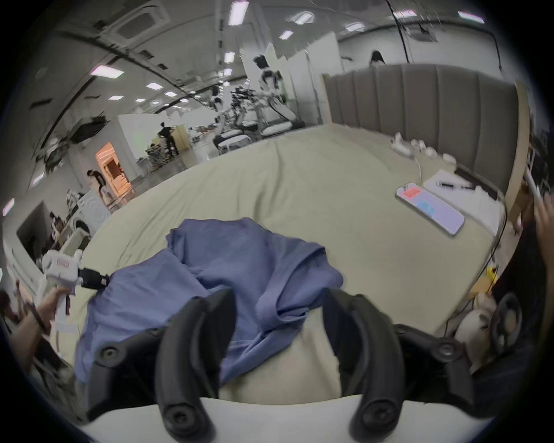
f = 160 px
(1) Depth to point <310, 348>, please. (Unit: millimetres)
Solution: Approximately 131 millimetres.
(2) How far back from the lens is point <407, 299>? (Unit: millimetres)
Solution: Approximately 136 millimetres.
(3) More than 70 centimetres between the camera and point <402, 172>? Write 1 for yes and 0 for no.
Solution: 0
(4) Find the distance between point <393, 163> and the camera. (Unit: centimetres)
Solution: Approximately 37.2 centimetres.
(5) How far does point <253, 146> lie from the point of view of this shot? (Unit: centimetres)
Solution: Approximately 90.5 centimetres.
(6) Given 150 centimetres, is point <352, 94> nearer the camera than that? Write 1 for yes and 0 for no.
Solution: 1
